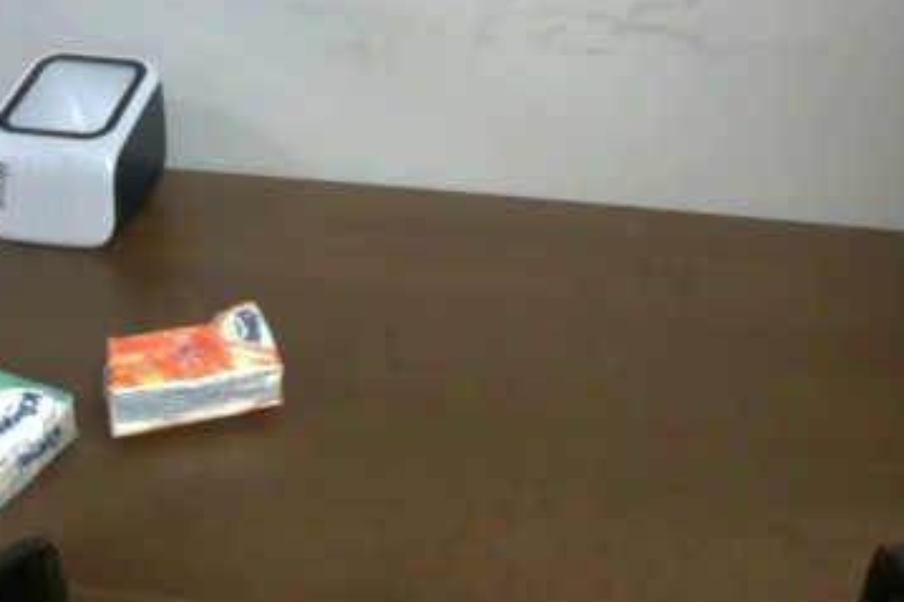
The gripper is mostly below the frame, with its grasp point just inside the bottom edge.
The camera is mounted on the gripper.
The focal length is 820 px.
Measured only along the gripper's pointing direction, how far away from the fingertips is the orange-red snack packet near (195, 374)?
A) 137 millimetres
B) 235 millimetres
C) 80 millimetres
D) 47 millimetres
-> B) 235 millimetres
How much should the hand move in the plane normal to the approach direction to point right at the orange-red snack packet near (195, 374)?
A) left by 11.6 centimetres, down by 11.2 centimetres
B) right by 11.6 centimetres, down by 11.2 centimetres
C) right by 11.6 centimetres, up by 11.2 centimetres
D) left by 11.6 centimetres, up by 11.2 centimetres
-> A) left by 11.6 centimetres, down by 11.2 centimetres
